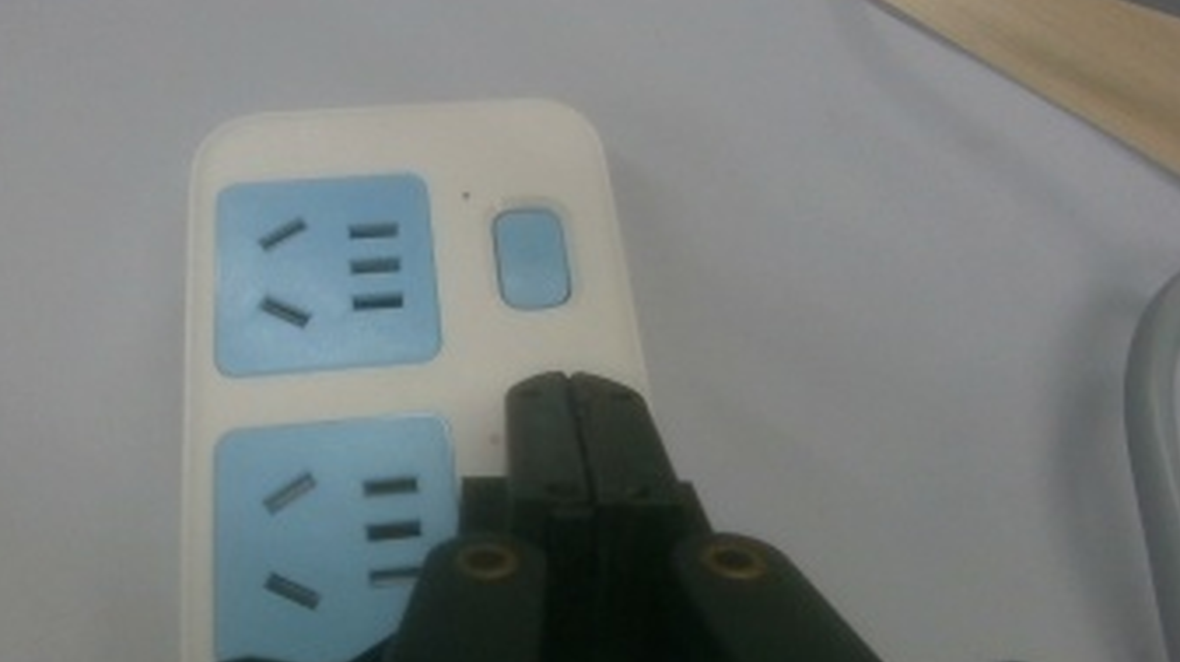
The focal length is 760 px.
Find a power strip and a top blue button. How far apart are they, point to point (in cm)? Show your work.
Power strip: pixel (411, 274), depth ≈ 12.2 cm
Top blue button: pixel (530, 225), depth ≈ 12.6 cm
Offset in the image plane ≈ 2.1 cm
Depth offset = 12.6 − 12.2 = 0.4 cm
Straight-line distance = √(offset in the image plane² + depth offset²) = √(2.1² + 0.4²) = 2.1 cm
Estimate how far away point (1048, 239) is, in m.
0.166
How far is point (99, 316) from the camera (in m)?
0.148
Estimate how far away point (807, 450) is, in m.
0.146
